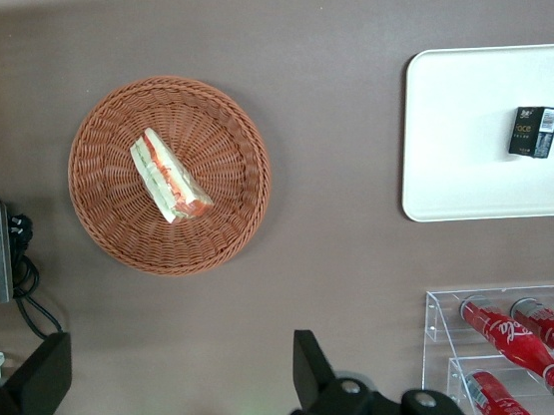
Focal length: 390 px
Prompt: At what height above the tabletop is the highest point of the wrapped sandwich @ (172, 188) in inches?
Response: 4.8 in.

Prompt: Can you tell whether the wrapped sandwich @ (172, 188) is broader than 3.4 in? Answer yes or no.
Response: No.

